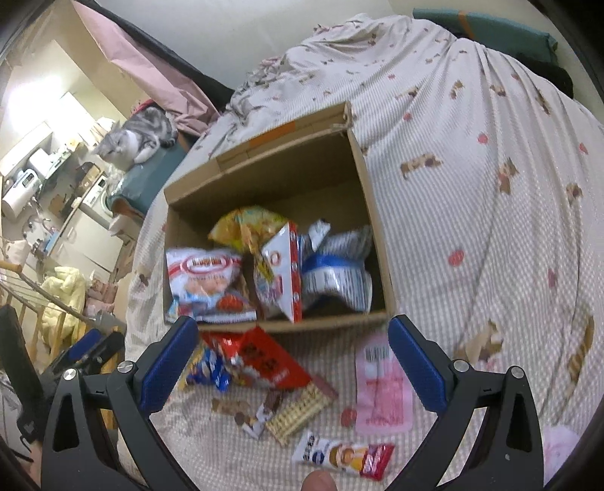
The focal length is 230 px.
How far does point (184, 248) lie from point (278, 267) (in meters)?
0.18

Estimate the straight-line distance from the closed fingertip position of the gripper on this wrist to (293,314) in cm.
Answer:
11.1

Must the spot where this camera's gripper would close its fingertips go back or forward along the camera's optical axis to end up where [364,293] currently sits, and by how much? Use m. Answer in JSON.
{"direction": "forward", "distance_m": 0.095}

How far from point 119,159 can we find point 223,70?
1.00m

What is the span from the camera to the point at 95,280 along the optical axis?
1.67 metres

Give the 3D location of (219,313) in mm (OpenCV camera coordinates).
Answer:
(-93, 80, 282)

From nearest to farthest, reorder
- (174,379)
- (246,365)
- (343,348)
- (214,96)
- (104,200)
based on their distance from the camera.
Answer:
(174,379), (246,365), (343,348), (214,96), (104,200)

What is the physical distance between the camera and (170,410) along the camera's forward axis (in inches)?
11.16

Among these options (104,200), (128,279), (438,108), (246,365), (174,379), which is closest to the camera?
(174,379)

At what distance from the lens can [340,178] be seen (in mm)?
296

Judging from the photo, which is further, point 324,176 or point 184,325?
point 324,176

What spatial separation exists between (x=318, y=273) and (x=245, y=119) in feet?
2.73

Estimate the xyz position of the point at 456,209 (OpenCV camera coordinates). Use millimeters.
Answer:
(210, -54, 241)

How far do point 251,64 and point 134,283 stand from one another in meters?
1.37

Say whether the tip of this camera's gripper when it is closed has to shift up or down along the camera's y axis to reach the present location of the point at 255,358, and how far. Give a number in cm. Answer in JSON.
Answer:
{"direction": "down", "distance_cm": 6.7}

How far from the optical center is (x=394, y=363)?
0.20 meters

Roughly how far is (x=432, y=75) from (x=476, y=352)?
58.9cm

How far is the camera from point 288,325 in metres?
0.20

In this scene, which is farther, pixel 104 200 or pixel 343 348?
pixel 104 200

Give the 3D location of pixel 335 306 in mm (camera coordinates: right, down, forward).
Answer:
(49, 62, 258)

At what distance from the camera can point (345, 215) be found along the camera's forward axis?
295 mm

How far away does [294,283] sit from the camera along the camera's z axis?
9.51 inches

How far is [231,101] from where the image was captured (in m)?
1.04

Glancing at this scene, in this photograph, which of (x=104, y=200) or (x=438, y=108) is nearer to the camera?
(x=438, y=108)

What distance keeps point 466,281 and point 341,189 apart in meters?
0.20

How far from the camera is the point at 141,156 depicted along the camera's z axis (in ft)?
1.81

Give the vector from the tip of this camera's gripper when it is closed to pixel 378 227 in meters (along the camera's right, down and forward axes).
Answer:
(0.072, -0.056, 0.057)
